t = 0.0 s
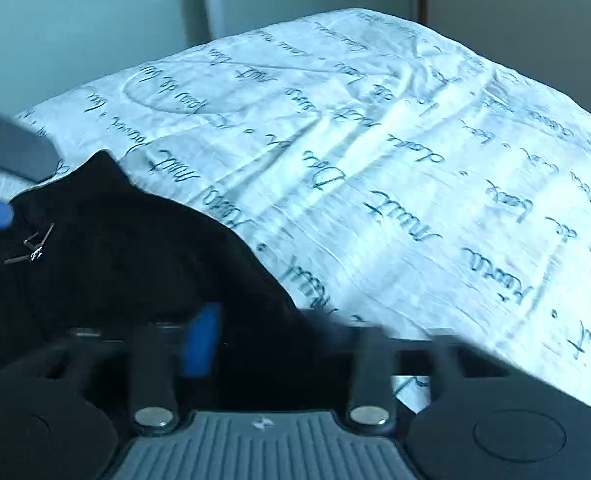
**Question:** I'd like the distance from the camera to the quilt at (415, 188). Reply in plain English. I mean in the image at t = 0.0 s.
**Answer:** Roughly 9.0 inches.

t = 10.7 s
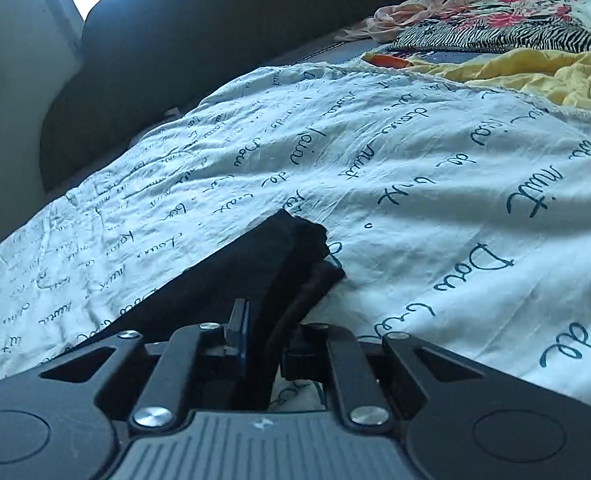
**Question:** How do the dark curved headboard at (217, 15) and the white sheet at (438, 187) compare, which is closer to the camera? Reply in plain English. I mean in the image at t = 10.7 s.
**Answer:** the white sheet

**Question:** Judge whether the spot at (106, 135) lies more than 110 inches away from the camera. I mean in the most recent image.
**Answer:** No.

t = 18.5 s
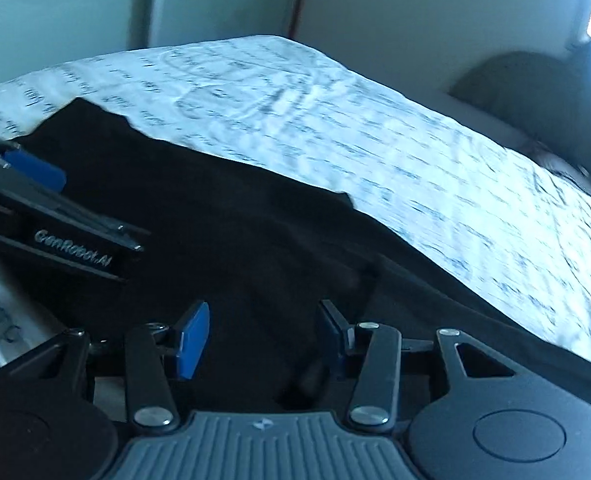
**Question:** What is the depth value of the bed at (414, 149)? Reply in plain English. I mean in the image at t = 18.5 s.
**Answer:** 19.3 inches, roughly.

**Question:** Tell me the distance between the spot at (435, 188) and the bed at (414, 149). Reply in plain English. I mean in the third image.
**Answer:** Somewhere around 4.2 inches.

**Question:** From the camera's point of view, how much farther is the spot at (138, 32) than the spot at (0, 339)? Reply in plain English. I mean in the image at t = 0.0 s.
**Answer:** Something like 20.0 inches.

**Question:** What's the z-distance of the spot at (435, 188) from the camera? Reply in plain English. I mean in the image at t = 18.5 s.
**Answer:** It's about 16.0 inches away.

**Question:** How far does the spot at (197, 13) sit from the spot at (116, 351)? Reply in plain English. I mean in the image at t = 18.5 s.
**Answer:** Around 49.1 inches.

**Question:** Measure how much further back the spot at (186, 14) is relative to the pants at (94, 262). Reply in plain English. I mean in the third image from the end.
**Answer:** It's 20.4 inches deeper.

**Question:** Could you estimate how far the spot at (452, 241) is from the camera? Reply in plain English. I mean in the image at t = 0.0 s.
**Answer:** It's 7.7 inches away.

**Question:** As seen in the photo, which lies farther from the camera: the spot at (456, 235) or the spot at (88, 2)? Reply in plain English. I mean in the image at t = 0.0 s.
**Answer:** It's the spot at (88, 2).

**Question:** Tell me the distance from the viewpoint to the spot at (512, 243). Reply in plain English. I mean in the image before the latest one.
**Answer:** 6.2 inches or so.

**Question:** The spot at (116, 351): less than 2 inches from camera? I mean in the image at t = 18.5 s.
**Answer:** No.

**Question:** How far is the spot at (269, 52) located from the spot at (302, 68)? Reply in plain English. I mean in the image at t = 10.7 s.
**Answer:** It's about 36.9 inches.

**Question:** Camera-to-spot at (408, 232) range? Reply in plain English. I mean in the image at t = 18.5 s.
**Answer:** It's roughly 12.5 inches from the lens.

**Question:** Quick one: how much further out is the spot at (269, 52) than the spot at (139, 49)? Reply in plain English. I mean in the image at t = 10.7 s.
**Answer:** Something like 7.2 inches.

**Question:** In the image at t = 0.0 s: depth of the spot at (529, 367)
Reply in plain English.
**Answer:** Roughly 5.4 inches from the viewpoint.

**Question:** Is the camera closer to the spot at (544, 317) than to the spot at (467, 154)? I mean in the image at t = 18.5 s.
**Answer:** Yes.

